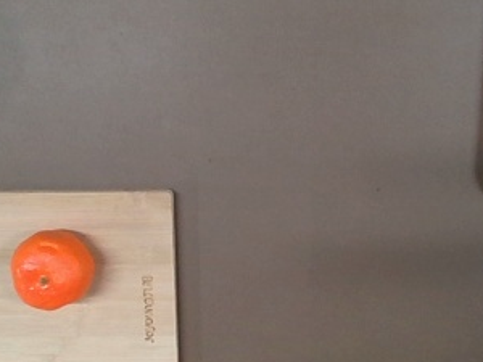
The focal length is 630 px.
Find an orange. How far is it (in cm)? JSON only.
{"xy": [53, 264], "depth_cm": 56.2}
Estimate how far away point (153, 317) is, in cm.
62.7
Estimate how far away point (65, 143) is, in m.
0.610
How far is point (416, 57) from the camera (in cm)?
59.5
